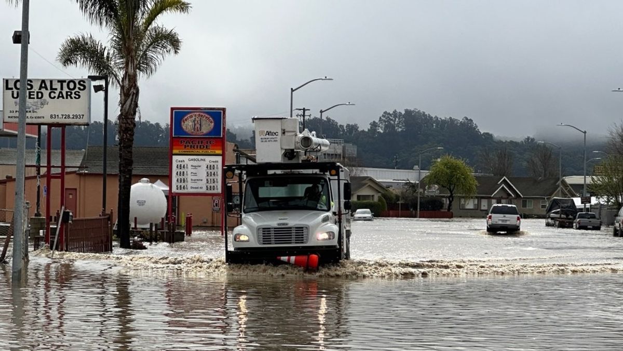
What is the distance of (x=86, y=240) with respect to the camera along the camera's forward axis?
2780cm

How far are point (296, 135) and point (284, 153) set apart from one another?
0.50 meters

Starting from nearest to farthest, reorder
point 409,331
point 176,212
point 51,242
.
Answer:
point 409,331 → point 51,242 → point 176,212

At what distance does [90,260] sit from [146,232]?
13.2 meters

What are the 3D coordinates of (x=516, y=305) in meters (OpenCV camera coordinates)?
(3.37, 2.13, 15.20)

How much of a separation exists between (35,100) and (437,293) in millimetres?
15214

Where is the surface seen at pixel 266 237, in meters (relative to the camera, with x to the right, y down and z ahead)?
(-0.97, 1.33, 19.98)

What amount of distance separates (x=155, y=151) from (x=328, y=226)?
1845 inches

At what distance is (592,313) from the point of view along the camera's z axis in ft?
46.6

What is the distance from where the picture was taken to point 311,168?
2081 cm

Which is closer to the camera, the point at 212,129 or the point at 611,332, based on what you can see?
the point at 611,332

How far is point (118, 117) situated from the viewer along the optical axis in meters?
34.0

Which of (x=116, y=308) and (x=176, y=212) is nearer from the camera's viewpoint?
(x=116, y=308)

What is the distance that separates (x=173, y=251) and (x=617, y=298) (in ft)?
56.4

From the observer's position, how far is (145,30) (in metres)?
32.9

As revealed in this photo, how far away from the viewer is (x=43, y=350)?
32.5ft

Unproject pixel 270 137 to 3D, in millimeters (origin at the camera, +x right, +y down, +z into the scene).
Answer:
(-956, -878, 21453)

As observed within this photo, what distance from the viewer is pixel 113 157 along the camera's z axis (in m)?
64.7

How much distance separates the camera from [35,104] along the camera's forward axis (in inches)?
1078

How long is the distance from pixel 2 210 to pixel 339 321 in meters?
24.7

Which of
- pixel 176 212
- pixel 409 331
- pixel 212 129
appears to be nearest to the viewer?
pixel 409 331

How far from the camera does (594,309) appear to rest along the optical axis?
14.9m

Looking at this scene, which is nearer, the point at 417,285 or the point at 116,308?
the point at 116,308
